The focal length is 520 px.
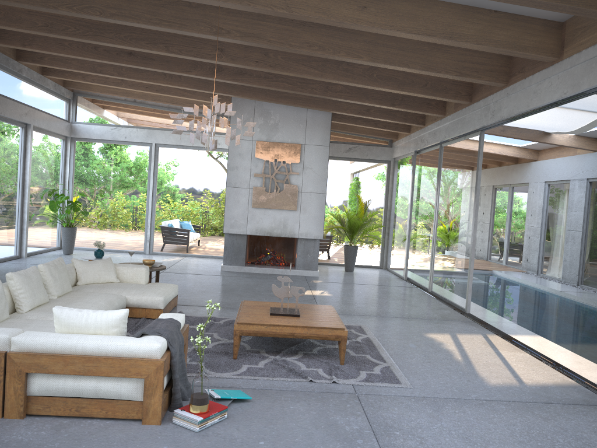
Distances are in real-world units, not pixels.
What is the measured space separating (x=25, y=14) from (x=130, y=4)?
7.04 feet

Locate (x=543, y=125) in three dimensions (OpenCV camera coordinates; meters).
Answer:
(4.90, -1.96, 10.33)

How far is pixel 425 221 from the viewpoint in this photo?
33.3ft

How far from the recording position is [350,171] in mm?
12746

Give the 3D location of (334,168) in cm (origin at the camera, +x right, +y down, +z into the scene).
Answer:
(88, -136, 1273)

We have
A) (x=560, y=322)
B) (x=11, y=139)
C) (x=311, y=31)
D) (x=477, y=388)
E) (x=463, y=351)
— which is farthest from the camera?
(x=11, y=139)

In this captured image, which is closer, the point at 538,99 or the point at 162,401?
the point at 162,401

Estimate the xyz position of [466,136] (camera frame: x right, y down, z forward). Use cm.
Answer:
(267, -139, 821)

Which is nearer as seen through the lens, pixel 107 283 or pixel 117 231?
pixel 107 283

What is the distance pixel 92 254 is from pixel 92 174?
1.98 meters

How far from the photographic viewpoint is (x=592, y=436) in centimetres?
360

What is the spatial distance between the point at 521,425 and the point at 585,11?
3.26 metres

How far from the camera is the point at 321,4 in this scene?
17.0ft

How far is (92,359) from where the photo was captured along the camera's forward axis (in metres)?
3.26

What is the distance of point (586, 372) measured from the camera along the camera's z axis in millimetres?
5126

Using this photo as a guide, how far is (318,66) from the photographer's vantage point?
24.7 ft

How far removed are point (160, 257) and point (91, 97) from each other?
417 cm

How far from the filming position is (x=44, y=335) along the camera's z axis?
3.32 meters

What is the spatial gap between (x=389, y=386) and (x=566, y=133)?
8.80 meters

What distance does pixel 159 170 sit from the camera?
12.5 metres

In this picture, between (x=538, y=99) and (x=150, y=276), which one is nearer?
(x=538, y=99)

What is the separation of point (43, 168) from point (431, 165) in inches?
323

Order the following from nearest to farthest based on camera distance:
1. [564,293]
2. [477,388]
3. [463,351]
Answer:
[477,388] < [463,351] < [564,293]
